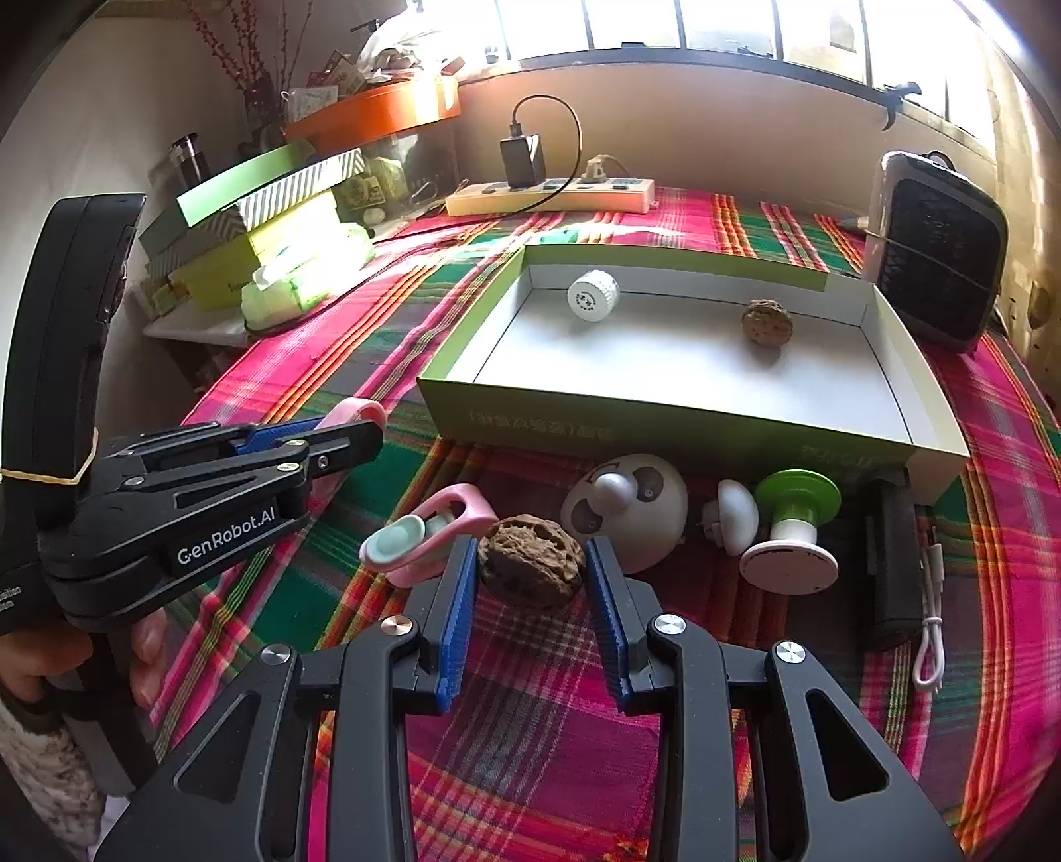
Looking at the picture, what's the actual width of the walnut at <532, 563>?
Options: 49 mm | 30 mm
30 mm
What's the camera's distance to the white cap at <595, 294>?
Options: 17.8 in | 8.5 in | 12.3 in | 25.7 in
8.5 in
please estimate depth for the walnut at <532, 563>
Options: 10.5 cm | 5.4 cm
10.5 cm
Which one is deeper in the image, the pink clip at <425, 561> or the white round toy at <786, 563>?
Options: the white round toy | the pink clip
the pink clip
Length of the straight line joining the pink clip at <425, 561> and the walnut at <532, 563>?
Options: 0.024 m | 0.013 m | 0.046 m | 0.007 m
0.046 m
